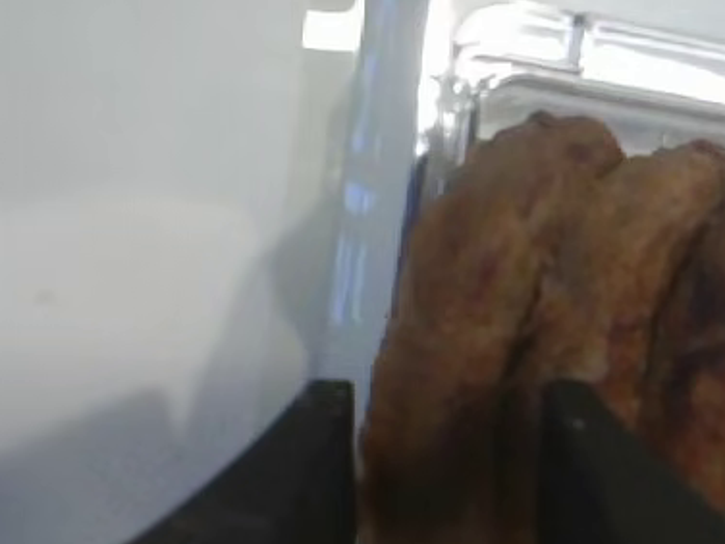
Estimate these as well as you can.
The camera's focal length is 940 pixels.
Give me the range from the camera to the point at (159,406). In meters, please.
0.181 m
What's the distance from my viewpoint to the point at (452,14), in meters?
0.183 m
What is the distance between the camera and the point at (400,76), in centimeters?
18.0 cm
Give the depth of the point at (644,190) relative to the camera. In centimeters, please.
13.6 cm
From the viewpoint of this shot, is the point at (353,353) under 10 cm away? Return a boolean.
False
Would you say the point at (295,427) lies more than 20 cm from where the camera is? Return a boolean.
False
